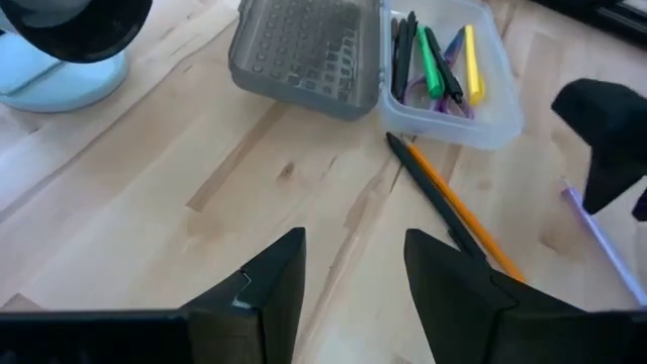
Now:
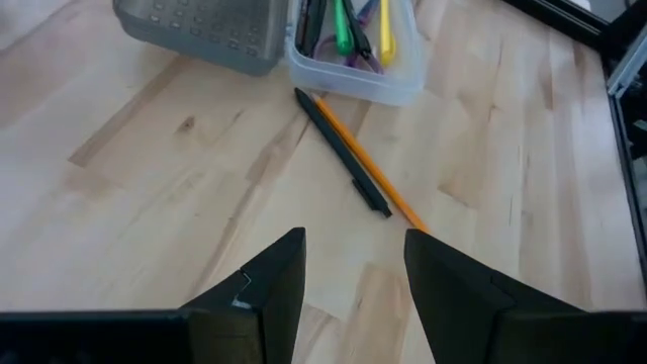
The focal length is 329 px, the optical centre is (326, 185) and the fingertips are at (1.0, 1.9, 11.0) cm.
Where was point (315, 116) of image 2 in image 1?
[407, 161]
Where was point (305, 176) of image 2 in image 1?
[401, 224]
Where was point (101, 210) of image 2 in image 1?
[216, 253]
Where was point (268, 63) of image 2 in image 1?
[362, 109]
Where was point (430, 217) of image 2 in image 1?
[530, 271]
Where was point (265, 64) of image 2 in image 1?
[359, 110]
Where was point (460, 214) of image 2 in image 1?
[565, 269]
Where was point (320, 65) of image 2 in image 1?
[413, 111]
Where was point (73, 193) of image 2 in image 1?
[191, 236]
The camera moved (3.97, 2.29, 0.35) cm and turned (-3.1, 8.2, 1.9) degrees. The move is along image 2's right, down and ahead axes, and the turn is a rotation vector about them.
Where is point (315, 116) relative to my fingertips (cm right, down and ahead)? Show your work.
Same point in image 1: (407, 161)
Lens distortion: small
Corrected for the turn = (407, 161) rotated by (3.1, -8.2, -1.9) degrees = (358, 142)
Disparity in x = 358 - 315 = 43 px
Pixels from centre = 358 - 326 = 32 px
Depth = (focal length × move right - pixels from centre × move ahead) / disparity = (329 × 3.97 - 32 × 0.35) / 43 = (1306.13 - 11.2) / 43 = 1294.93 / 43 = 30.1 cm
Right of the camera = (x - centre x) × depth / focal length = (315 - 326) × 30.1 / 329 = -1.0 cm
Down from the camera = (y - centre y) × depth / focal length = (116 - 185) × 30.1 / 329 = -6.3 cm
Offset = (right, down, depth) - fingertips = (-1.0, -6.3, 30.1) - (1.0, 1.9, 11.0) = (-2.0, -8.2, 19.1) cm
If I closed now, would that point be between the fingertips? no
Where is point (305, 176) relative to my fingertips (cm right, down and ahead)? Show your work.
Same point in image 1: (401, 224)
Lens distortion: small
Corrected for the turn = (401, 224) rotated by (3.1, -8.2, -1.9) degrees = (353, 204)
Disparity in x = 353 - 305 = 48 px
Pixels from centre = 353 - 326 = 27 px
Depth = (focal length × move right - pixels from centre × move ahead) / disparity = (329 × 3.97 - 27 × 0.35) / 48 = (1306.13 - 9.45) / 48 = 1296.68 / 48 = 27.0 cm
Right of the camera = (x - centre x) × depth / focal length = (305 - 326) × 27.0 / 329 = -1.7 cm
Down from the camera = (y - centre y) × depth / focal length = (176 - 185) × 27.0 / 329 = -0.7 cm
Offset = (right, down, depth) - fingertips = (-1.7, -0.7, 27.0) - (1.0, 1.9, 11.0) = (-2.7, -2.6, 16.0) cm
If I closed now, would that point be between the fingertips? no
